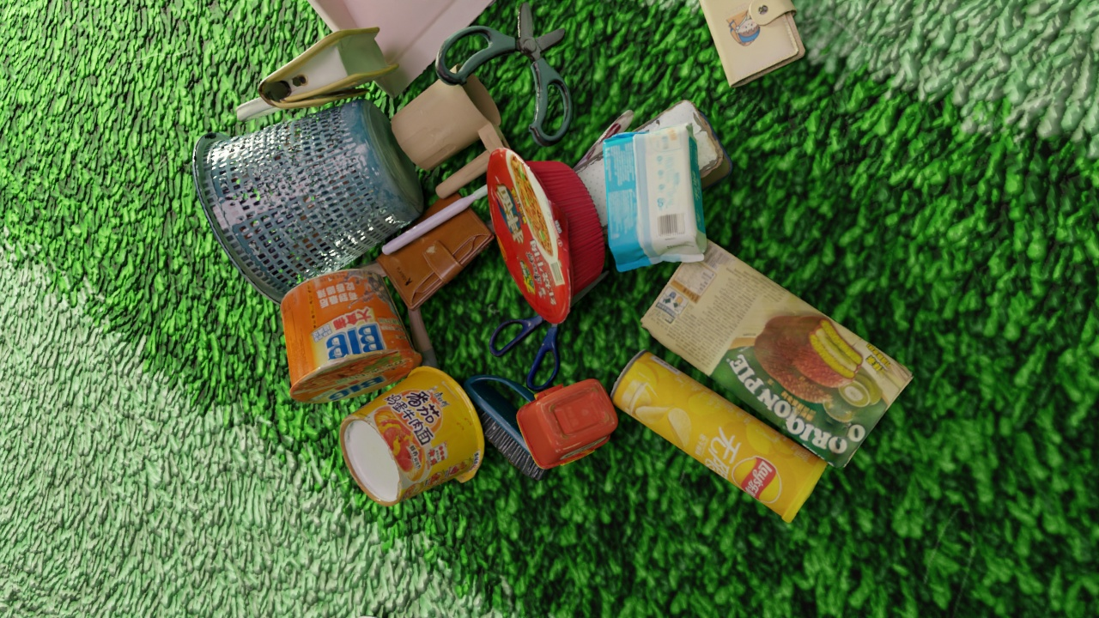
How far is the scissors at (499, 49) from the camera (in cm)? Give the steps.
Opposite edges: (441, 44), (569, 127)
Actual size across the line of sight ≈ 17.1 cm
Apparent size = sqrt((569 - 441)^2 + (127 - 44)^2) = 153 px
Focal length ≈ 790 px
Distance from the camera = focal length * actual size / apparent size = 790 * 17.1 / 153 = 88.3 cm
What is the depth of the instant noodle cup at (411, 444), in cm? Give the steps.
Opposite edges: (349, 472), (475, 410)
Actual size across the line of sight ≈ 15.6 cm
Apparent size = sqrt((475 - 349)^2 + (472 - 410)^2) = 140 px
Distance from the camera = focal length * actual size / apparent size = 790 * 15.6 / 140 = 88.0 cm
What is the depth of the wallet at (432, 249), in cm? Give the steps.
Opposite edges: (394, 287), (475, 212)
Actual size across the line of sight ≈ 13.0 cm
Apparent size = sqrt((475 - 394)^2 + (287 - 212)^2) = 110 px
Distance from the camera = focal length * actual size / apparent size = 790 * 13.0 / 110 = 93.4 cm
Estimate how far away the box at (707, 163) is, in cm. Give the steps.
Opposite edges: (581, 180), (712, 129)
Actual size across the line of sight ≈ 15.1 cm
Apparent size = sqrt((712 - 581)^2 + (180 - 129)^2) = 141 px
Distance from the camera = focal length * actual size / apparent size = 790 * 15.1 / 141 = 84.6 cm
